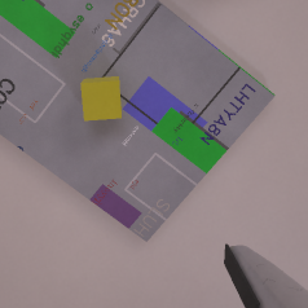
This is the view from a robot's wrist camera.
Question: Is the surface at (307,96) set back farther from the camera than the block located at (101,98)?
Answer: yes

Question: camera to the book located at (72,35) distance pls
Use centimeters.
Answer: 27.8 centimeters

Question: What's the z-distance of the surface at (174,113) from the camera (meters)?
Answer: 0.305 meters

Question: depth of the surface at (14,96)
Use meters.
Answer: 0.288 meters

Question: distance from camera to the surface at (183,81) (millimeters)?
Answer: 297 millimeters

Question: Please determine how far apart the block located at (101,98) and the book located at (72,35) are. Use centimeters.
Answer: 5.8 centimeters

